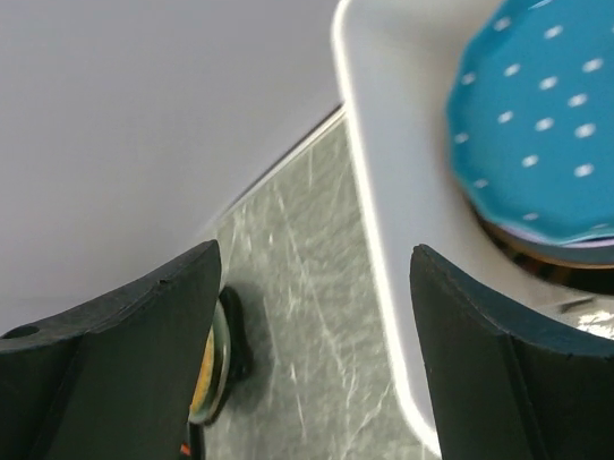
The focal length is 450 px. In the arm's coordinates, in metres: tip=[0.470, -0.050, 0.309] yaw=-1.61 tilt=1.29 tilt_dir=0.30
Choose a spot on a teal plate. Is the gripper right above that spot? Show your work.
Teal plate: pixel (564, 103)
Going straight down, the gripper lands at: (577, 284)
Error right in the image ~ 0.012 m (measured in the arm's xy plane; from this camera angle, the point appears left of the landing spot)
Error up in the image ~ 0.121 m
Image right, in the arm's axes = (cos(yaw), sin(yaw)) = (cos(-1.61), sin(-1.61)) = (-0.039, -0.999)
Image up, in the arm's axes = (-sin(yaw), cos(yaw)) = (0.999, -0.039)
Move = error right * image right + error up * image up = 0.012 * (-0.039, -0.999) + 0.121 * (0.999, -0.039) = (0.120, -0.017) m
New position = tip + move = (0.470, -0.050) + (0.120, -0.017) = (0.590, -0.067) m
Distance to move = sqrt(0.120**2 + (-0.017)**2) = 0.121 m
Lined up (within 0.02 m)? 0.121 >= 0.02, so no
